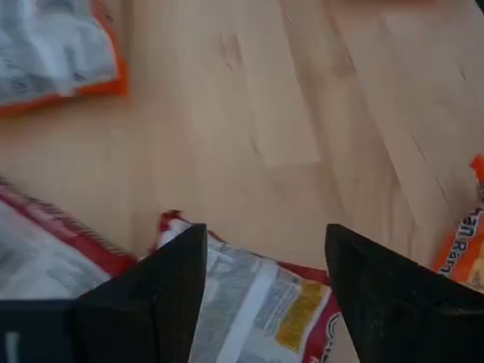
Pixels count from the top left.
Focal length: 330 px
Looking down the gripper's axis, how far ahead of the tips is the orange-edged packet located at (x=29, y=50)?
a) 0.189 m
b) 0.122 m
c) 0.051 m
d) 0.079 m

b

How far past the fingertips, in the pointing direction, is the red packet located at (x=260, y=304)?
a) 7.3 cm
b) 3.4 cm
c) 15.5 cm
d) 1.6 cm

b

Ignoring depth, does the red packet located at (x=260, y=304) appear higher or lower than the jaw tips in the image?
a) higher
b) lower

b

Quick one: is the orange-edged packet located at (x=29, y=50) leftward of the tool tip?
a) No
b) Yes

b

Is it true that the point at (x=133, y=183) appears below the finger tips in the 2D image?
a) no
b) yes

a

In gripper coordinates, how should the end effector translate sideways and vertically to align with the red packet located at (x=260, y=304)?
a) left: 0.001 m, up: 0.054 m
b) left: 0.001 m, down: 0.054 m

b

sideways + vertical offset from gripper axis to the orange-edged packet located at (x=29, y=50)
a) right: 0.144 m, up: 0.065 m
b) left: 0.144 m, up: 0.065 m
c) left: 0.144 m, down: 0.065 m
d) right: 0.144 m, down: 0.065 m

b

